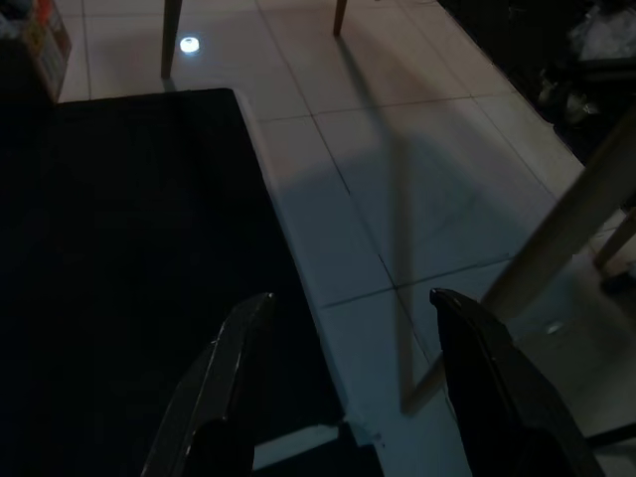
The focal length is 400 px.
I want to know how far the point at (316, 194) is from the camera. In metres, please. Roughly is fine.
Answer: Close to 0.94 m.
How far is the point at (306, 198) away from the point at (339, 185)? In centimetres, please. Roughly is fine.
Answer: It's about 9 cm.
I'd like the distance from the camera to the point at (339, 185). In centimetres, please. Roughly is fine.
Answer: Somewhere near 97 cm.
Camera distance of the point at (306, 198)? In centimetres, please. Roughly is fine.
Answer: Roughly 93 cm from the viewpoint.
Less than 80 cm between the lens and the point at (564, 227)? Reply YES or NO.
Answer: YES
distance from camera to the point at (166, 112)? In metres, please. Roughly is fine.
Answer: Estimated at 1.01 m.
